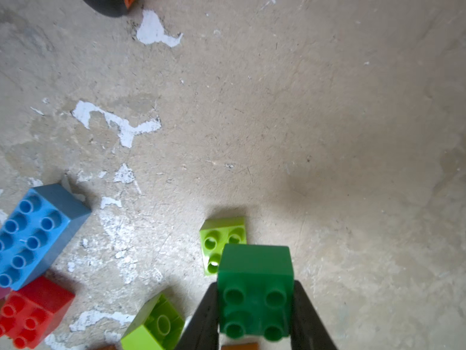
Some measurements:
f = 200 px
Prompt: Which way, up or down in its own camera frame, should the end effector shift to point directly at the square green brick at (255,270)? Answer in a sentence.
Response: Shift up, then it points at the square green brick at (255,270).

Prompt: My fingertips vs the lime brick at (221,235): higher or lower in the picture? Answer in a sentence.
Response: The fingertips are lower in the picture.

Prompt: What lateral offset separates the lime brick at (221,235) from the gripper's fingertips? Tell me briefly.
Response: Looks like 0.9 in left.

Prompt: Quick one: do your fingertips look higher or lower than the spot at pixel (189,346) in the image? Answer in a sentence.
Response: The fingertips are higher in the image.

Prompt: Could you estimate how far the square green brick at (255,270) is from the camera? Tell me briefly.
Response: 3.3 in or so.

